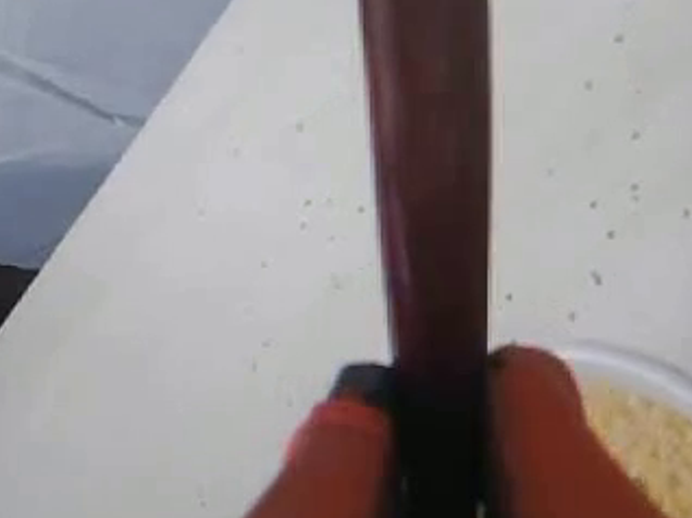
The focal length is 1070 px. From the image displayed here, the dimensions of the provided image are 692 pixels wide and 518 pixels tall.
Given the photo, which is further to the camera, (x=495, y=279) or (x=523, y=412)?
(x=495, y=279)

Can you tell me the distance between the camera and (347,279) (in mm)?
321

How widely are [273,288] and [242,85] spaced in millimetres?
88

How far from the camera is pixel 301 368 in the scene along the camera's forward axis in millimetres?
340

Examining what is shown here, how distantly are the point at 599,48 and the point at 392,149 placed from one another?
0.530 feet

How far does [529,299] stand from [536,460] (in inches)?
6.24

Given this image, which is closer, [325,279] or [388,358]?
[388,358]

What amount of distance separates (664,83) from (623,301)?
47mm

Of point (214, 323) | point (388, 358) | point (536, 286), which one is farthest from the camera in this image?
point (214, 323)

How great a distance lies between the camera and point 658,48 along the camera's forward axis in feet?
0.725

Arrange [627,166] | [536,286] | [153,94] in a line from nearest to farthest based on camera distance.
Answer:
[627,166]
[536,286]
[153,94]

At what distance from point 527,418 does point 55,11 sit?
1.818 feet

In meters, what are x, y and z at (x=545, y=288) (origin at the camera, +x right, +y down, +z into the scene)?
(0.046, 0.007, 0.245)

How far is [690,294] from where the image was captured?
0.208 m

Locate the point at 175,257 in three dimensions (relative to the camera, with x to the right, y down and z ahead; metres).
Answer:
(-0.068, -0.001, 0.441)

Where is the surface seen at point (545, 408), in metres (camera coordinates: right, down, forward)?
(0.019, 0.014, 0.102)

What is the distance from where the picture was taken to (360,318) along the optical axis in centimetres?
31.3

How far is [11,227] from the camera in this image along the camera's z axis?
30.34 inches

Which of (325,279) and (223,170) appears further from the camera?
(223,170)

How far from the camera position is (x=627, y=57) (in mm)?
229

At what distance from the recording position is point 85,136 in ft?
2.275

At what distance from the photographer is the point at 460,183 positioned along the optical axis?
0.298 ft

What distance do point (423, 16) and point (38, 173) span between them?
67.0cm
